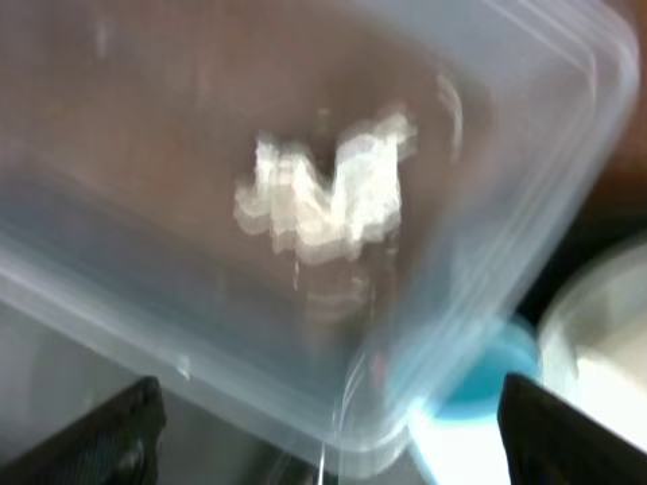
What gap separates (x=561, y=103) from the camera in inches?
9.51

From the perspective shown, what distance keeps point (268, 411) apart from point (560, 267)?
20.0 cm

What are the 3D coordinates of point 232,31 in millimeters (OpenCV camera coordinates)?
(-50, -116, 240)

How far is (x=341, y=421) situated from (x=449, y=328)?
91mm

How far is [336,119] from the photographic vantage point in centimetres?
24.6

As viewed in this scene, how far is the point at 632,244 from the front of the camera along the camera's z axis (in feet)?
0.82

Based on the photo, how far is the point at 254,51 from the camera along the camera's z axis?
242 millimetres

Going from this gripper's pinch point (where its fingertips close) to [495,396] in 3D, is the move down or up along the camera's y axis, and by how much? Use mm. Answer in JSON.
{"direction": "down", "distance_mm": 36}

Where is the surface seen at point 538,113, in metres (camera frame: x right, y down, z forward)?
(0.121, -0.073, 0.243)

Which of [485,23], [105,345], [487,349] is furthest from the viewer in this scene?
[105,345]

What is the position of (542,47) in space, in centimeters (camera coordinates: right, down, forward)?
(12.1, -10.8, 23.7)

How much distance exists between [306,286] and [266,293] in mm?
25

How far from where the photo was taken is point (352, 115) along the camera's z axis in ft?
0.81

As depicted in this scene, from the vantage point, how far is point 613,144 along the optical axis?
24.5 centimetres

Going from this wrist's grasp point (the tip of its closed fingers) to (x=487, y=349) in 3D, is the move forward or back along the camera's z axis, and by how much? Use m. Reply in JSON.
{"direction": "forward", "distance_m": 0.117}

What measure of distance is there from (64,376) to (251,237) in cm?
15.1

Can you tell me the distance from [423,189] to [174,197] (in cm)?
14.5

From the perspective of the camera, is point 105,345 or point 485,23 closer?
point 485,23

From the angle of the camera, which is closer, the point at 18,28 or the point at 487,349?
the point at 487,349

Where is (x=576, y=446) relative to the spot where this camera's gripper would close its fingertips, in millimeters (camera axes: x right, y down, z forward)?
(37, -3, -30)

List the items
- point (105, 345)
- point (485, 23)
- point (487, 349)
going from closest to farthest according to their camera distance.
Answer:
1. point (487, 349)
2. point (485, 23)
3. point (105, 345)

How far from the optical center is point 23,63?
0.25 metres

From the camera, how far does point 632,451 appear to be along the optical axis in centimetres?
6.1

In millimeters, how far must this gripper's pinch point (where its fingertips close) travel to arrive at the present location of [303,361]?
181

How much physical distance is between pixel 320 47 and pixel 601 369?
25.6 cm

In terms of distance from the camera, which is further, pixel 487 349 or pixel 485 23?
pixel 485 23

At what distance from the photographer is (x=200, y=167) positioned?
0.25 m
